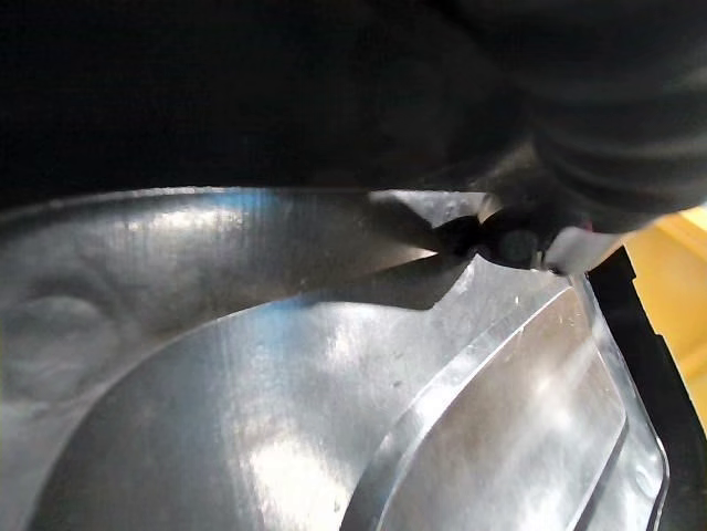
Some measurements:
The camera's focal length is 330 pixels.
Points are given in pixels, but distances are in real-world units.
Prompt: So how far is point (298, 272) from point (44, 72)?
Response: 0.051 metres

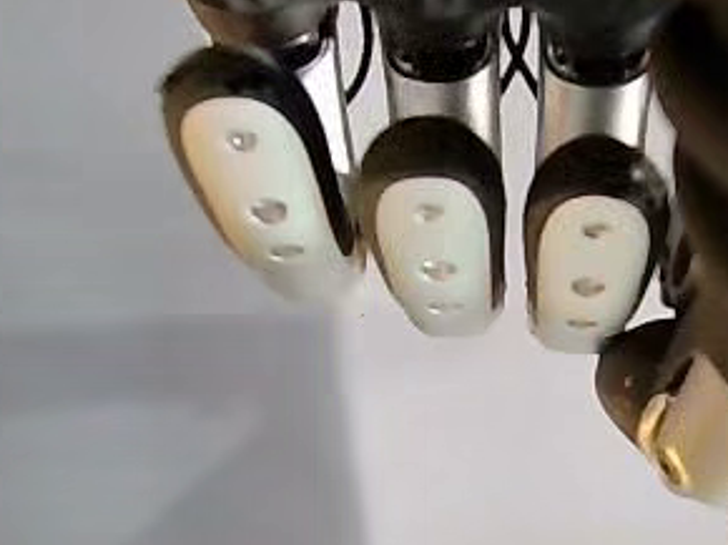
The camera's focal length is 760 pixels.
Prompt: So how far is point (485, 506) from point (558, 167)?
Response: 0.786 metres

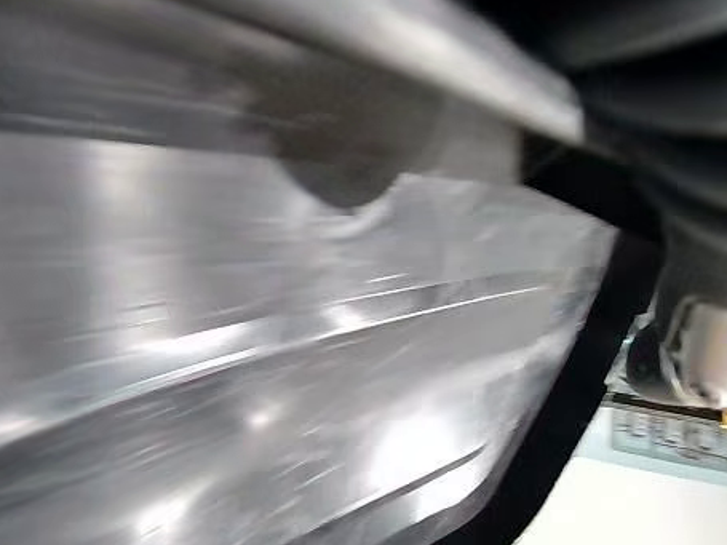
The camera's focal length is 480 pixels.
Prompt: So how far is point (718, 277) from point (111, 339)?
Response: 0.083 metres

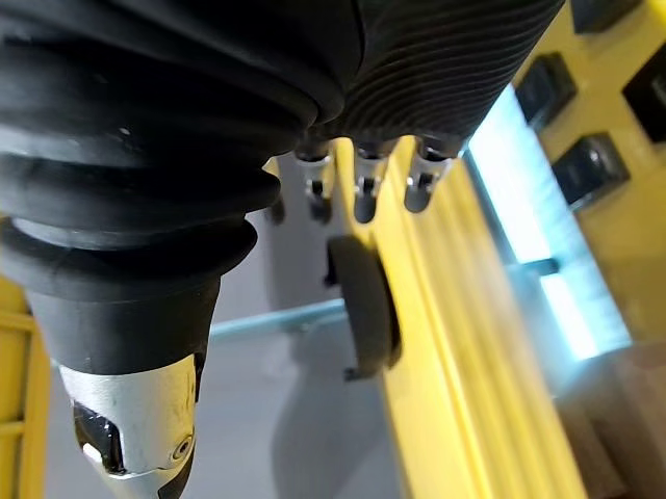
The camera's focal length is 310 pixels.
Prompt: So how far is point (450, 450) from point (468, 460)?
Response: 0.016 metres

